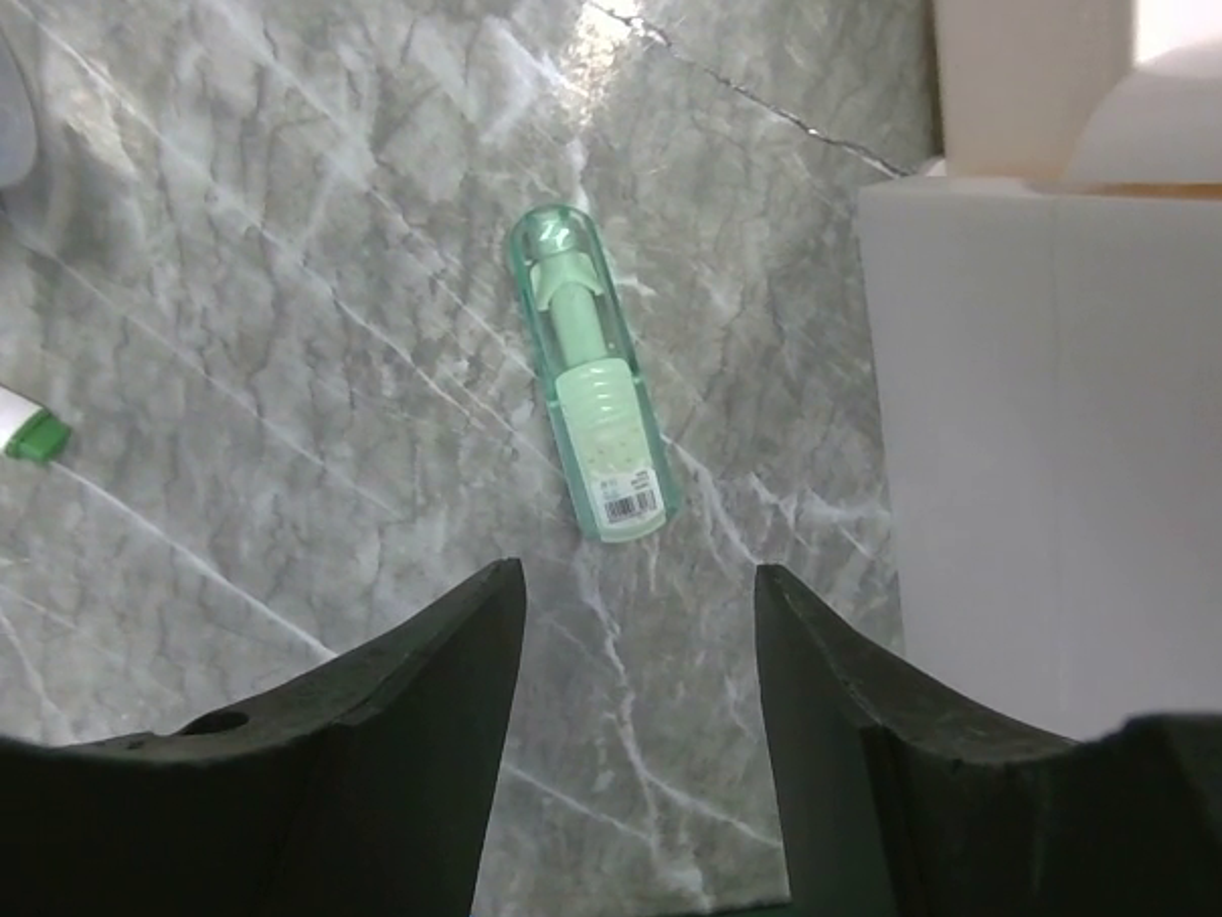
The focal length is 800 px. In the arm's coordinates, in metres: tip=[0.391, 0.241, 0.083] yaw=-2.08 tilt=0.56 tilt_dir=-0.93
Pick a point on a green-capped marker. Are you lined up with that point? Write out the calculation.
Green-capped marker: pixel (593, 424)
Going straight down, the gripper lands at: (586, 475)
Gap right in the picture ≈ 0.002 m
Gap up in the picture ≈ 0.014 m
Picture right, in the arm's axes = (cos(yaw), sin(yaw)) = (cos(-2.08), sin(-2.08)) = (-0.487, -0.873)
Picture up, in the arm's axes = (-sin(yaw), cos(yaw)) = (0.873, -0.487)
Move = gap right × picture right + gap up × picture up = 0.002 × (-0.487, -0.873) + 0.014 × (0.873, -0.487) = (0.011, -0.009) m
New position = tip + move = (0.391, 0.241) + (0.011, -0.009) = (0.402, 0.232) m
Length of the move = √(0.011² + (-0.009)²) = 0.014 m
Lined up (within 0.02 m)? 0.014 < 0.02, so yes
